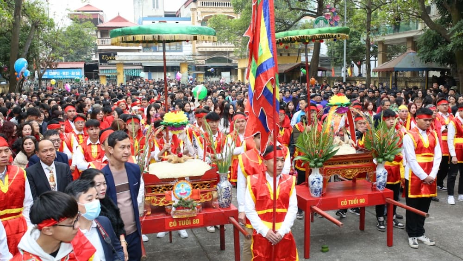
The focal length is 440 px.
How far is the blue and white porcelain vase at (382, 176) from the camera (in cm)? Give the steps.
Endpoints: (381, 162), (381, 190)
True size ≈ 35.3 cm
Size in the image = 190 − 162 = 28 px
Depth = focal length × true size ÷ size in the image = 440 × 35.3 ÷ 28 = 554.7 cm
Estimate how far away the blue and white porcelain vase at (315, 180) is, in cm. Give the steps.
Endpoints: (315, 167), (315, 197)
True size ≈ 35.6 cm
Size in the image = 197 − 167 = 30 px
Depth = focal length × true size ÷ size in the image = 440 × 35.6 ÷ 30 = 522.1 cm
